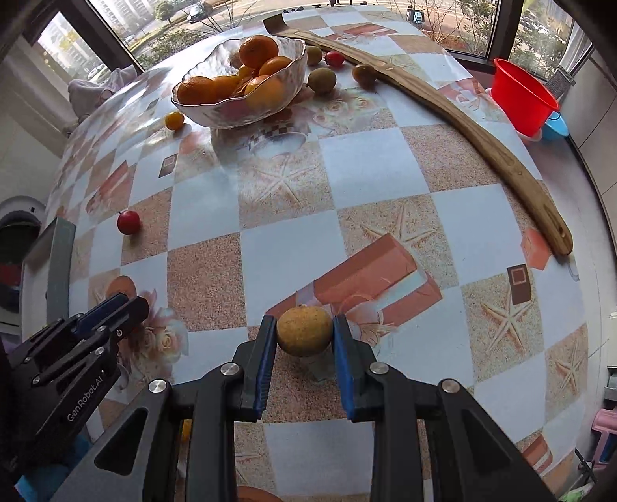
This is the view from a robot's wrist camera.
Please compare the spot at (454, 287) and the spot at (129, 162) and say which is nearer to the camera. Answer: It's the spot at (454, 287).
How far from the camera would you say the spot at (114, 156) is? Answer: Close to 23.7 cm.
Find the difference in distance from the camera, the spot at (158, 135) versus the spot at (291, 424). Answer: Estimated 10.5 cm.
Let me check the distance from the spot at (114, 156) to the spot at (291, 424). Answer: Roughly 37.1 cm.
